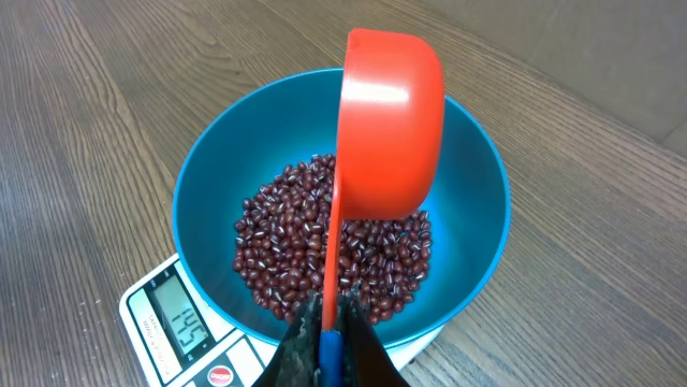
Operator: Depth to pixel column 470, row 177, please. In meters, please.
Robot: About 0.196 m.
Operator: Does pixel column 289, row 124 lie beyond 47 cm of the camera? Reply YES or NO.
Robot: NO.
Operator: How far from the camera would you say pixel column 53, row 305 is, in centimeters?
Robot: About 25.0 cm.
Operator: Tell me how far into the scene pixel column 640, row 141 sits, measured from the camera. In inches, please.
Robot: About 12.3 in.
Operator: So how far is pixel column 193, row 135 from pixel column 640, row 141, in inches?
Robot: About 16.3 in.
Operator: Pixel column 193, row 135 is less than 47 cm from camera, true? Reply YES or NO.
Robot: YES.
